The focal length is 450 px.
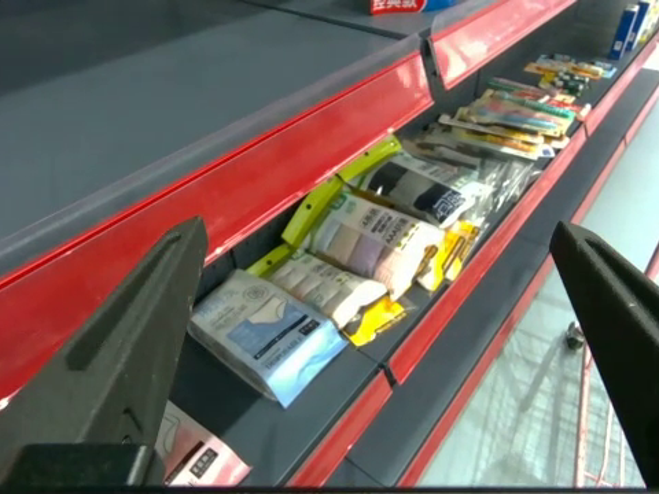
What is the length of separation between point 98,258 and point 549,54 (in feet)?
5.186

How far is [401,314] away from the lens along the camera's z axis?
684mm

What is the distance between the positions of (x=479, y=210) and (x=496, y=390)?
0.608 m

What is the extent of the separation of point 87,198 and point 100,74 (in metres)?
0.150

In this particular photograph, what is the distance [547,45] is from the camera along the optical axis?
1.443m

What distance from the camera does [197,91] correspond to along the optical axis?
269 mm

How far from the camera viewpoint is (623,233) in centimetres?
154.7

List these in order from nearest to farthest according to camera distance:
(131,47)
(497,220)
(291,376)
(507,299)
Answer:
(131,47) → (291,376) → (497,220) → (507,299)

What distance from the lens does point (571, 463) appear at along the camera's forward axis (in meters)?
1.017

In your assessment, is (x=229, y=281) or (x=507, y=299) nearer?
(x=229, y=281)

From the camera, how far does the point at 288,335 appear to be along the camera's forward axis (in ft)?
2.007

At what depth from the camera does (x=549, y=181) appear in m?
0.962

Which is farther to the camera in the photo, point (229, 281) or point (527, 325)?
point (527, 325)

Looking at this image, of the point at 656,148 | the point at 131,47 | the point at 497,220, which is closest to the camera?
the point at 131,47

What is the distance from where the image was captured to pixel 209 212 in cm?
22.0

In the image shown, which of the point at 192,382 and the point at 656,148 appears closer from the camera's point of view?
the point at 192,382

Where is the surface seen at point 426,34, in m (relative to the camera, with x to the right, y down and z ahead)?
(0.072, -0.157, 0.333)

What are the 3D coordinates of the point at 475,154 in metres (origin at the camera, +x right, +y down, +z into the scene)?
(0.296, -0.188, 0.905)

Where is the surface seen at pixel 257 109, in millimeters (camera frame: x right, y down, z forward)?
(-39, -74, 245)

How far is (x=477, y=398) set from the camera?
112.7 centimetres

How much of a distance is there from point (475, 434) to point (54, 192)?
43.04 inches

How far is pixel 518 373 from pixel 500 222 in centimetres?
54.5

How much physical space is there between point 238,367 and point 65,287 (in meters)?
0.459
